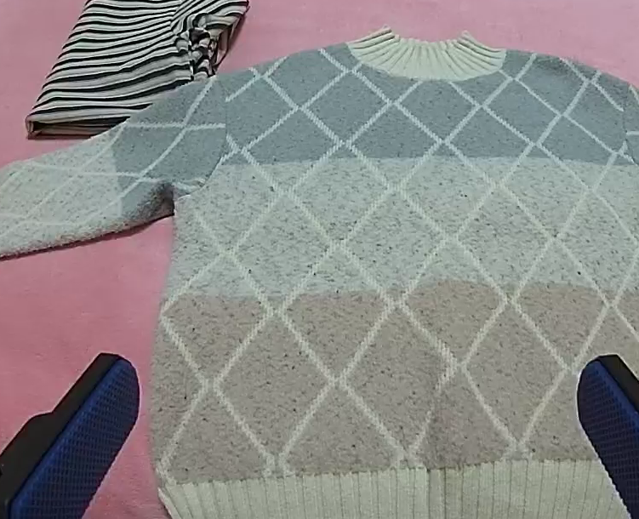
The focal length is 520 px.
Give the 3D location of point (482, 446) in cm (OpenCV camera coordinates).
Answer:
(10.2, 12.2, 31.1)

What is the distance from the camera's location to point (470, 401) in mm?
326

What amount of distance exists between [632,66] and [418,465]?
52.7cm

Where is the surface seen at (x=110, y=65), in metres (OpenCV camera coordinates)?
(-0.248, -0.221, 0.547)

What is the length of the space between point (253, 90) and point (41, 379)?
1.122ft

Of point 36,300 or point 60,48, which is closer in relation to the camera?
point 36,300

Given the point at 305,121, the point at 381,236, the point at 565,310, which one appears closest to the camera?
the point at 565,310

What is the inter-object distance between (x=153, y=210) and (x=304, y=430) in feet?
0.753

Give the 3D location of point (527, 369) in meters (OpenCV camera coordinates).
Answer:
(0.142, 0.079, 0.339)

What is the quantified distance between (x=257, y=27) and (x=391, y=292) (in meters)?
0.416

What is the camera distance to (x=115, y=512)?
0.320 metres

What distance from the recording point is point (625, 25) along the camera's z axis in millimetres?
575

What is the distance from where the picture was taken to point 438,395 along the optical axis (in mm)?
332

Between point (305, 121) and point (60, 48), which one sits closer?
point (305, 121)

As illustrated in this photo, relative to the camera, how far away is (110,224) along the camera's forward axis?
42.8 centimetres

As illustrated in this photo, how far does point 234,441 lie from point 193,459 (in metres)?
0.031

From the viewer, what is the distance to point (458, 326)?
0.360 metres

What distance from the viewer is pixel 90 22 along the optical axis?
1.942ft

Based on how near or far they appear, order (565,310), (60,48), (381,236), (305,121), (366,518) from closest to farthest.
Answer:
(366,518), (565,310), (381,236), (305,121), (60,48)

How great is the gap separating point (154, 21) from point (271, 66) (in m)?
0.190

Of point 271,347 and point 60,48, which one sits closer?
point 271,347

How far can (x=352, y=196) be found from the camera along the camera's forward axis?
0.435 meters

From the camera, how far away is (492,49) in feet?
1.770
